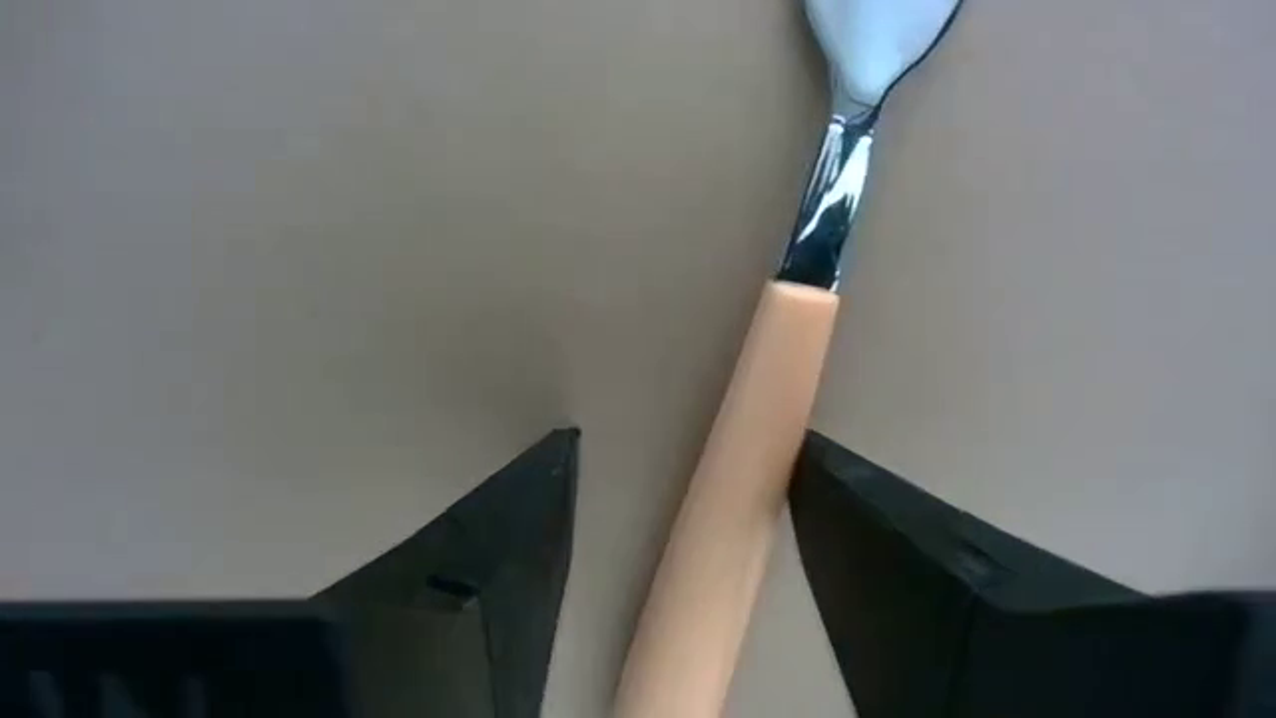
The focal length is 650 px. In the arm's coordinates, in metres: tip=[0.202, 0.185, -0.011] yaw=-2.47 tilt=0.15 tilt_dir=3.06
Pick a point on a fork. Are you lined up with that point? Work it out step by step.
Fork: pixel (756, 449)
Going straight down, the gripper lands at: (697, 466)
Offset right in the picture ~ 0.008 m
Offset up in the picture ~ 0.005 m
Picture right, in the arm's axes = (cos(yaw), sin(yaw)) = (cos(-2.47), sin(-2.47)) = (-0.783, -0.622)
Picture up, in the arm's axes = (-sin(yaw), cos(yaw)) = (0.622, -0.783)
Move = offset right * picture right + offset up * picture up = 0.008 * (-0.783, -0.622) + 0.005 * (0.622, -0.783) = (-0.003, -0.009) m
New position = tip + move = (0.202, 0.185) + (-0.003, -0.009) = (0.199, 0.176) m
Length of the move = sqrt((-0.003)**2 + (-0.009)**2) = 0.009 m
Lined up (within 0.02 m)? 0.009 < 0.02, so yes
